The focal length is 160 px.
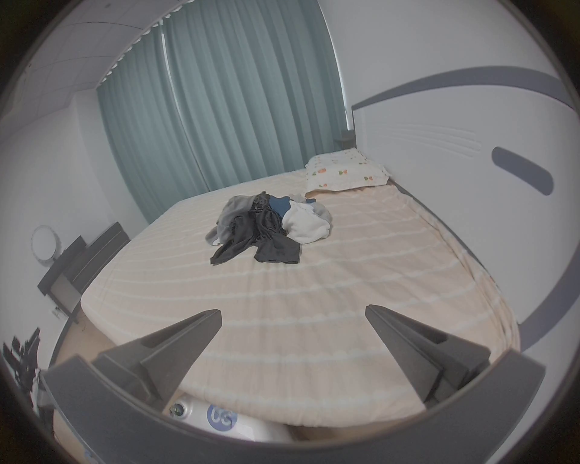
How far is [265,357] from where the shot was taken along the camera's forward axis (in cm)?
24.6

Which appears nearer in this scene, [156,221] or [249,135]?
[156,221]

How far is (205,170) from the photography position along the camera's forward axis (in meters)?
1.67

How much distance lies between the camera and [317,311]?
0.30 meters

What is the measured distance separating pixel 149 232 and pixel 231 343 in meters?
1.30

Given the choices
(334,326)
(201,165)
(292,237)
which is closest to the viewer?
(334,326)

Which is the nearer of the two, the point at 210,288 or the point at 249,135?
the point at 210,288

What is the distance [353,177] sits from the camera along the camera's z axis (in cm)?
70.8

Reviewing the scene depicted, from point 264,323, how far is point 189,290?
292 millimetres

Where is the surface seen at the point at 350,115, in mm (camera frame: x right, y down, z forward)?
(544, -1042, 1145)

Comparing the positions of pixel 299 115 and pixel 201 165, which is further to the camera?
pixel 201 165

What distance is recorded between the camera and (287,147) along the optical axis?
1487 mm

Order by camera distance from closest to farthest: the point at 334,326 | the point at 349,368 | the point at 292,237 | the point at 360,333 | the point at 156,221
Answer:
1. the point at 349,368
2. the point at 360,333
3. the point at 334,326
4. the point at 292,237
5. the point at 156,221

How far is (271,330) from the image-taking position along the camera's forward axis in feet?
0.95

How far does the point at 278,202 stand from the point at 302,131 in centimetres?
121.4

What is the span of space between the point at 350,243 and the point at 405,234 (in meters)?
0.18

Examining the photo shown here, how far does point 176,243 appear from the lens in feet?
2.36

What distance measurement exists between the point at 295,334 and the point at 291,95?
175.9 centimetres

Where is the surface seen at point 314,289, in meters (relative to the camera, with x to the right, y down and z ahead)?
(0.058, 0.132, 0.351)

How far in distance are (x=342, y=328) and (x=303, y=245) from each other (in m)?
0.28

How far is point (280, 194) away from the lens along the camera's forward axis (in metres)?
0.90

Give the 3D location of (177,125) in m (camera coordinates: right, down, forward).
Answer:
(-1.288, -1.228, 1.338)

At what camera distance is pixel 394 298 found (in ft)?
0.90
